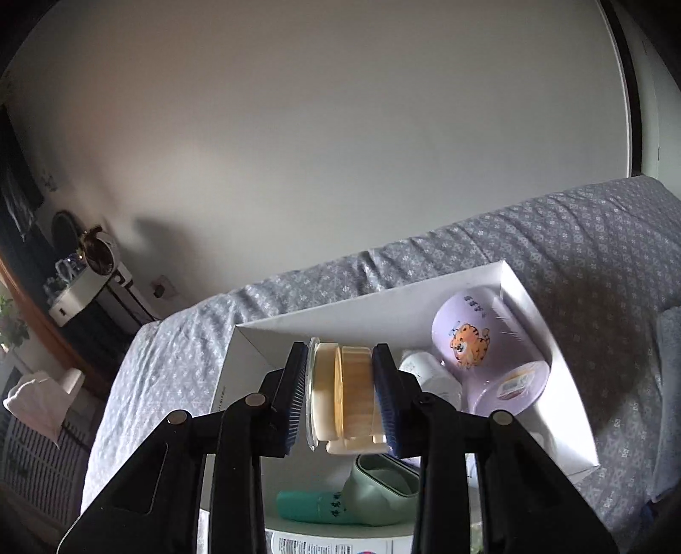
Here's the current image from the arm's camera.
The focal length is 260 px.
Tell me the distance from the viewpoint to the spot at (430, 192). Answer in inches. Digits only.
39.3
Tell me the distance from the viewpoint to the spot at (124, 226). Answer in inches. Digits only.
40.2
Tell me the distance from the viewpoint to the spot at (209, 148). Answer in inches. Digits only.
33.9
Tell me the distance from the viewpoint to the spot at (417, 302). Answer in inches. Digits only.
9.6
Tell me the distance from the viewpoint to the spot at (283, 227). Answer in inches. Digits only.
43.0
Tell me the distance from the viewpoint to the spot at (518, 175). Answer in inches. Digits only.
36.1
